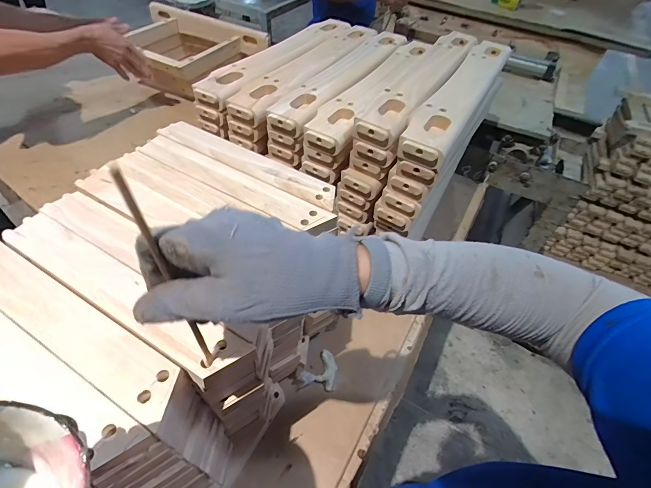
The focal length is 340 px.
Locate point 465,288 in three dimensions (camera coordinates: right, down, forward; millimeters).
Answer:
(93, 30, 225)

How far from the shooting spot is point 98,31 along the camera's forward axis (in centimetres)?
84.2

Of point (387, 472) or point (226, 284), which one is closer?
point (226, 284)

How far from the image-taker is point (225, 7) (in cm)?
222.4

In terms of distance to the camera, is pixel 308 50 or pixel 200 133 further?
pixel 308 50

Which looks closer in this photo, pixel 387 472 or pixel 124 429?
pixel 124 429

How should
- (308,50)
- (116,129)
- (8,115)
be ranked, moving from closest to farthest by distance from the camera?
(308,50), (116,129), (8,115)

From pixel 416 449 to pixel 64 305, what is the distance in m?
1.252

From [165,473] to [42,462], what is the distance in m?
0.150

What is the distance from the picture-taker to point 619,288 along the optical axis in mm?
248

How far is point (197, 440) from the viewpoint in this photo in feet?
1.051

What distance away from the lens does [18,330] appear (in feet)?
0.930

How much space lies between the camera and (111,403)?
254 mm

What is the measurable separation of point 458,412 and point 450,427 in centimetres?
6.7

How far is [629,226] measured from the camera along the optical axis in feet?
4.813

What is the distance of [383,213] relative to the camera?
1.778ft

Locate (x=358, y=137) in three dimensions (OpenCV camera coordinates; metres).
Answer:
(0.048, -0.156, 0.497)

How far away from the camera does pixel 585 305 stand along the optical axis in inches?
9.51

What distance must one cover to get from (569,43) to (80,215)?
1918mm

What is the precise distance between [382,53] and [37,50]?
30.34 inches

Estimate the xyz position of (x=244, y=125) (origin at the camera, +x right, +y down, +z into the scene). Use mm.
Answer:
(-135, -197, 563)

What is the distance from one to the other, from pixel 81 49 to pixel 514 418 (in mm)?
1790

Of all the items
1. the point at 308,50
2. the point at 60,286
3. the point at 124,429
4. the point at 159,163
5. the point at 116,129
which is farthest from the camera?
the point at 116,129
